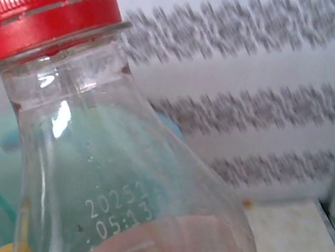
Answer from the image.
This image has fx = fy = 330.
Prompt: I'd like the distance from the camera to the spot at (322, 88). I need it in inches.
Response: 20.0 in

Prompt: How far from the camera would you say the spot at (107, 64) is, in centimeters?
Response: 7.2 cm

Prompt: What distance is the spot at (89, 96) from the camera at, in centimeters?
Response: 6.9 cm

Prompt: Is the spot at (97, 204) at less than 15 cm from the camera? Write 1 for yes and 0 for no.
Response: 1

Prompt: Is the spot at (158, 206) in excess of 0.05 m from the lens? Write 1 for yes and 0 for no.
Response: 1

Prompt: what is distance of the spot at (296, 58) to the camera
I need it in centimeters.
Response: 47.4 cm

